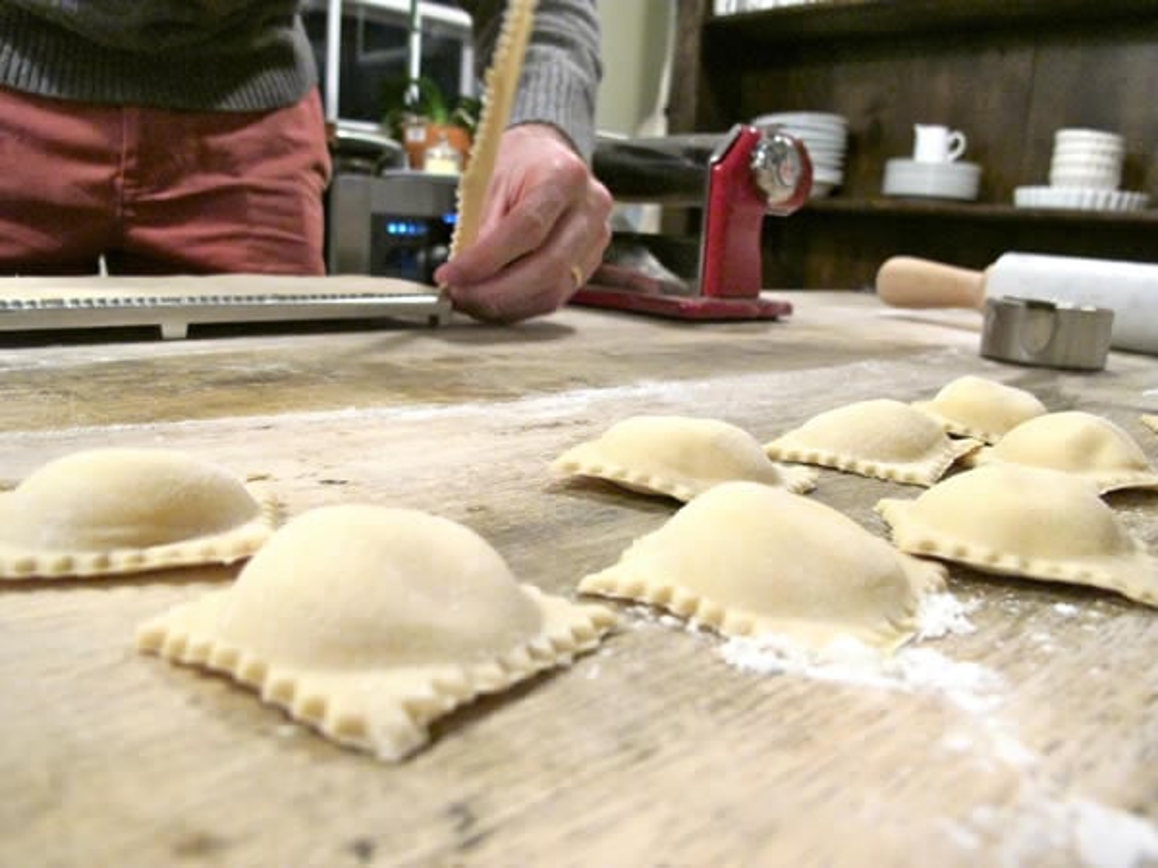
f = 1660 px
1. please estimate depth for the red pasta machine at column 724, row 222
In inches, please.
42.9 inches
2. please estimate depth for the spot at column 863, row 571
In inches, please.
19.9 inches
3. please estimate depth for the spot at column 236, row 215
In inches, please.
37.8 inches
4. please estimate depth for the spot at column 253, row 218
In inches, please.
38.1 inches
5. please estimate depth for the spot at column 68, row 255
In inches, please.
36.5 inches
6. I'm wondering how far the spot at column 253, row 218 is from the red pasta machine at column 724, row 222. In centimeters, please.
31.0 centimeters
